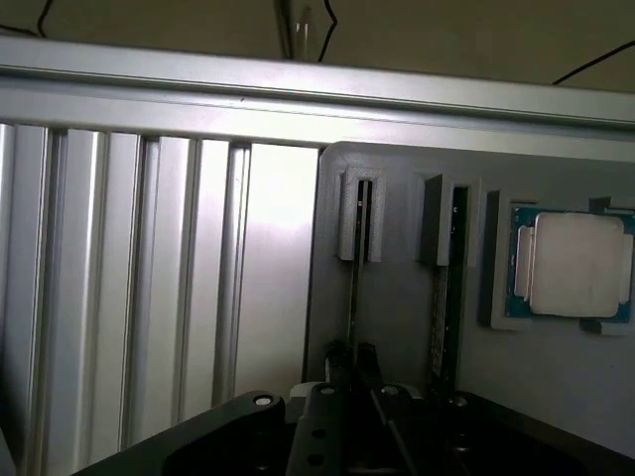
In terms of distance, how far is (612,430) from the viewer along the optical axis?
6.77 inches

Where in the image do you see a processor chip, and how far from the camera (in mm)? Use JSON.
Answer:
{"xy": [574, 265], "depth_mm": 156}

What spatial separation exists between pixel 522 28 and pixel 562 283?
3.889ft

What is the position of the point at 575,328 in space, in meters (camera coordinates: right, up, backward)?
(0.115, -0.038, -0.171)

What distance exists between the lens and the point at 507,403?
0.170 meters

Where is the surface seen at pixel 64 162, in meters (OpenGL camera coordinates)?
(-0.112, 0.036, -0.172)

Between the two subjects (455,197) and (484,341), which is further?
(484,341)

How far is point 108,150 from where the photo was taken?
0.558 ft

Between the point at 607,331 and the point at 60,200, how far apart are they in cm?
24.2

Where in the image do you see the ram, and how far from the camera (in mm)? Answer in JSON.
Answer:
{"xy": [355, 288], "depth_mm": 161}

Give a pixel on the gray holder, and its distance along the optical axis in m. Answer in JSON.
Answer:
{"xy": [397, 317], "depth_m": 0.168}

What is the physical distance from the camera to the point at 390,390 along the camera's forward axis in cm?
11.0

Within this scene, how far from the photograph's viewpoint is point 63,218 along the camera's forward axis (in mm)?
170

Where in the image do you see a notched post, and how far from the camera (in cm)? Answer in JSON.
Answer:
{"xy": [359, 212], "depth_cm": 14.5}

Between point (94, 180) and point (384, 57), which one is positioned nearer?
point (94, 180)

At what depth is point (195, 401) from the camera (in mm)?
173

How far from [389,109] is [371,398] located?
0.416 feet

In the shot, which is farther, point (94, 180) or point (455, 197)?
point (94, 180)

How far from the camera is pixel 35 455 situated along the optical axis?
0.170 m

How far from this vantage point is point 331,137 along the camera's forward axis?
0.566 feet

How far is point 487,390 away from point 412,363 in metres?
0.036
